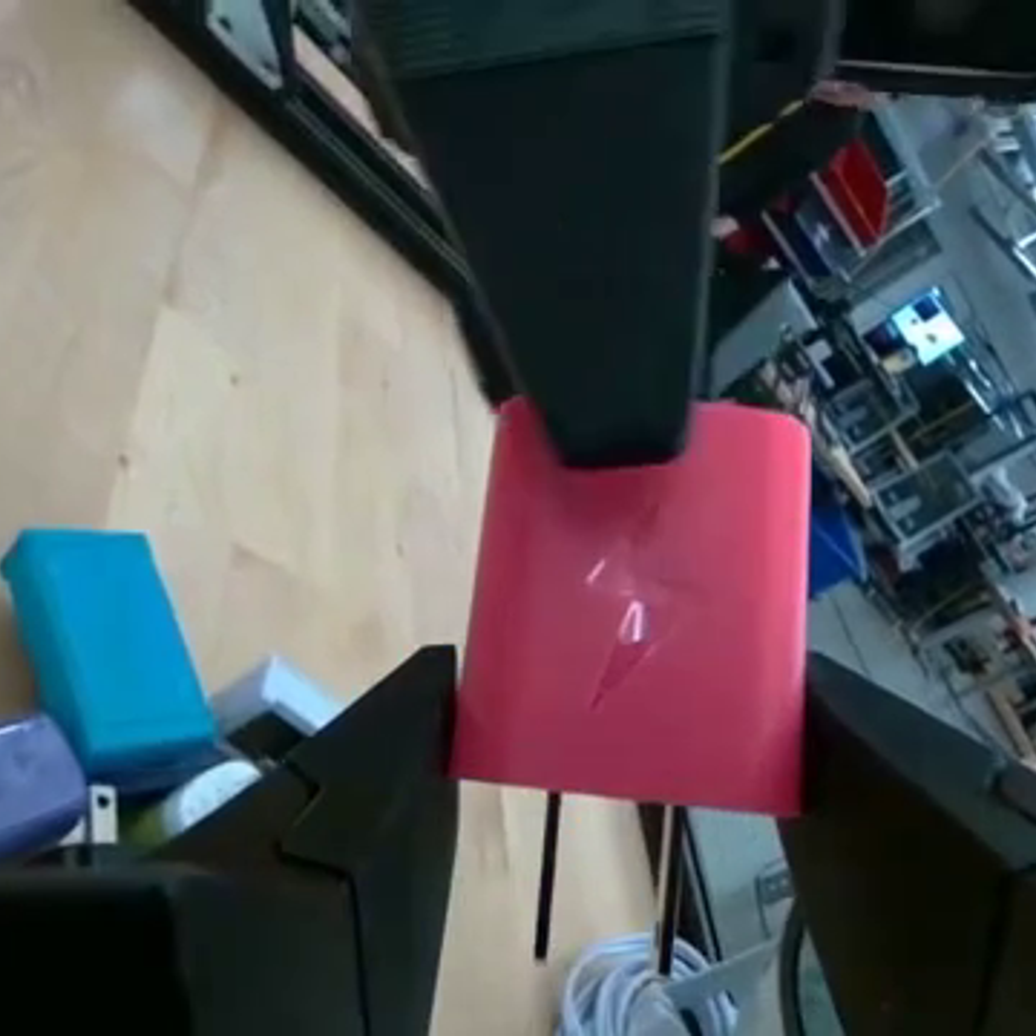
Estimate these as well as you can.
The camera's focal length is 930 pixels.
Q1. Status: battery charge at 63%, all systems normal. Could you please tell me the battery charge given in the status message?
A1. The battery charge is 63%.

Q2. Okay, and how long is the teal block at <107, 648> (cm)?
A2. 6.8 centimeters.

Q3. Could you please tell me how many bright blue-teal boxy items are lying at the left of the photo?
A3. Just one

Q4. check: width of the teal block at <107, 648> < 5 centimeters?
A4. Yes.

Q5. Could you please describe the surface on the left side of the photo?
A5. A light wooden tabletop

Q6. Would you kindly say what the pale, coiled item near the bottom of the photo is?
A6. A coiled cable

